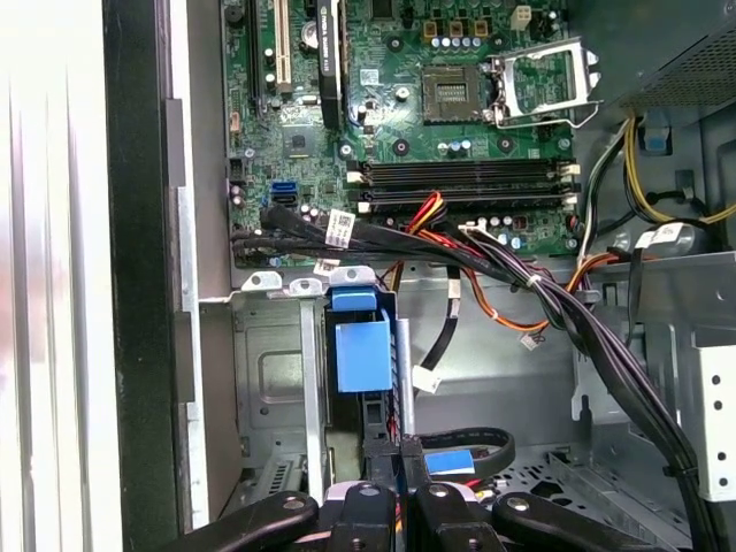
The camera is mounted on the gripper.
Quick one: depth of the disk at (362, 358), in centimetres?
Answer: Somewhere near 17.4 centimetres.
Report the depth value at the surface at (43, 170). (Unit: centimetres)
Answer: The depth is 32.2 centimetres.
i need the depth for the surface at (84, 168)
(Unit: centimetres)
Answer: I'd estimate 32.4 centimetres.
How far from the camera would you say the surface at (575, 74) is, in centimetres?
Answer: I'd say 30.8 centimetres.
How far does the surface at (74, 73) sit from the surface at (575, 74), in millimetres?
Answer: Roughly 354 millimetres in a straight line.
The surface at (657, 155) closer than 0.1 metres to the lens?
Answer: no
